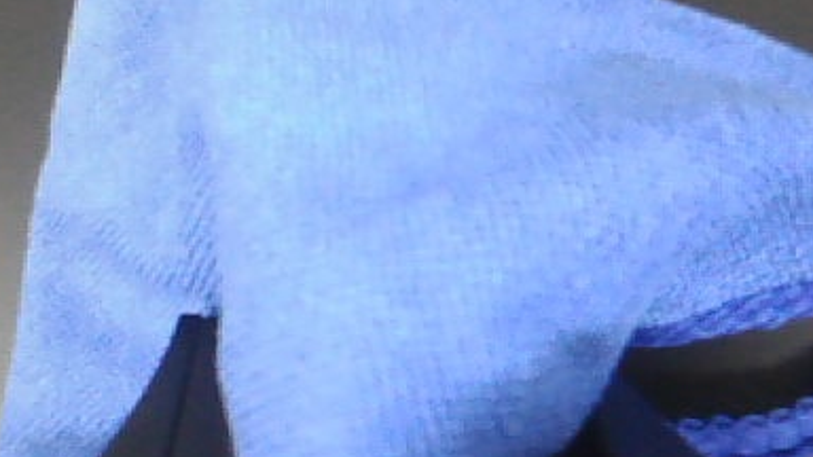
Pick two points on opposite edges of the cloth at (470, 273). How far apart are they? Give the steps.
Real size ≈ 8.7 cm
Endpoints: (39, 184), (746, 330)
Apparent size = sqrt((746 - 39)^2 + (330 - 184)^2) = 722 px
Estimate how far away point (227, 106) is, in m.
0.121
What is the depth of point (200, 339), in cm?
10.6
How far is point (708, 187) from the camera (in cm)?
13.2
